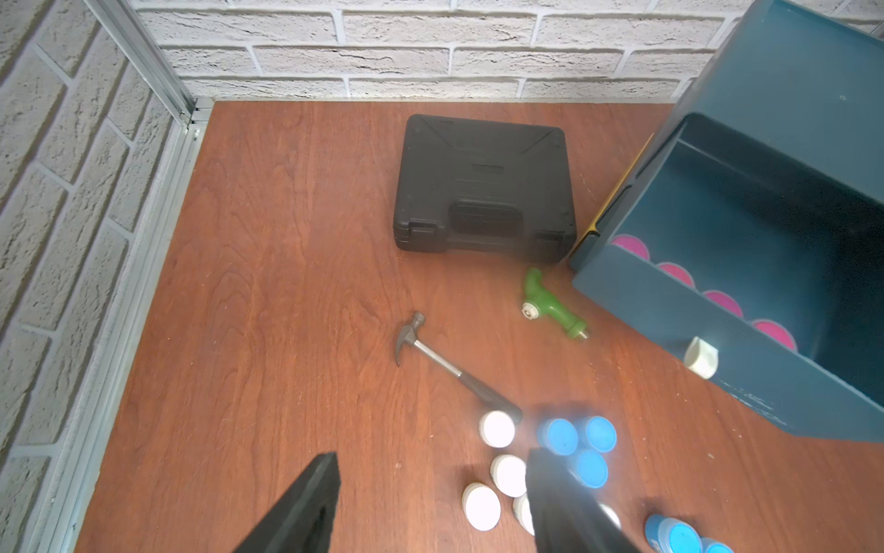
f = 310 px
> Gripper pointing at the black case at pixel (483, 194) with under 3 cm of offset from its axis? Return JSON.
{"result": false}
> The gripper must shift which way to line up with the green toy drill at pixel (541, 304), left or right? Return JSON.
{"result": "right"}
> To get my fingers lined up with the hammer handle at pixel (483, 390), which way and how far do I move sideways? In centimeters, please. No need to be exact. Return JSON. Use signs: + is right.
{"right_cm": 6}
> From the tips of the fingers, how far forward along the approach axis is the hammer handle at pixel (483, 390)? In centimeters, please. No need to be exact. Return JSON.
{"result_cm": 21}
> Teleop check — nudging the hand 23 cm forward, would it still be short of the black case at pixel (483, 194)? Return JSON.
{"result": true}
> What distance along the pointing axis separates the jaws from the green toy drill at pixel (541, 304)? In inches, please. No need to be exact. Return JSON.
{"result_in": 11}
